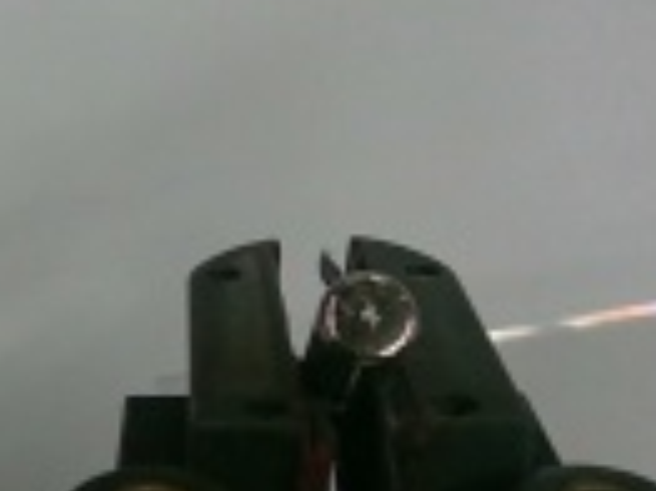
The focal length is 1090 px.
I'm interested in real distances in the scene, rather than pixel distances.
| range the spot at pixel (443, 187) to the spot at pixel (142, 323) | 6.1 cm |
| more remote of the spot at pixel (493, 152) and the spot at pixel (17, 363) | the spot at pixel (493, 152) |
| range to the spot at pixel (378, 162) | 20.4 cm |
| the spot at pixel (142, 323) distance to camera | 18.2 cm |
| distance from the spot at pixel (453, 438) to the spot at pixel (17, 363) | 11.5 cm |
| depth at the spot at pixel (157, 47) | 20.9 cm |
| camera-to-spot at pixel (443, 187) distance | 20.3 cm |
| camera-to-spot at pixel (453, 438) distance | 7.7 cm |
